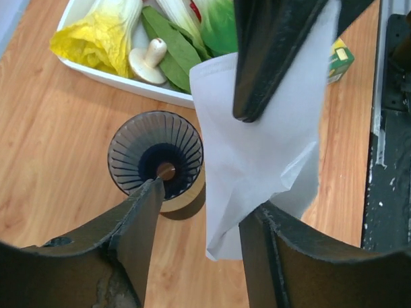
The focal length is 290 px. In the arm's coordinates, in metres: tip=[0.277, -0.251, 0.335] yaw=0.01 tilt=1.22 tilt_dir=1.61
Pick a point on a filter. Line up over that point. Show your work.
Filter: pixel (259, 136)
Where the gripper would land: (217, 230)
Gap right in the image ~ 0.029 m
Gap up in the image ~ 0.012 m
Image right, in the arm's axes = (cos(yaw), sin(yaw)) = (cos(0.01), sin(0.01)) = (1.000, 0.010)
Image up, in the arm's axes = (-sin(yaw), cos(yaw)) = (-0.010, 1.000)
Move = gap right * image right + gap up * image up = 0.029 * (1.000, 0.010) + 0.012 * (-0.010, 1.000) = (0.029, 0.012) m
Target = tip + move = (0.277, -0.251) + (0.029, 0.012) = (0.306, -0.239) m
Length of the move = sqrt(0.029**2 + 0.012**2) = 0.031 m
Lined up before moving (within 0.02 m)? 0.031 >= 0.02, so no
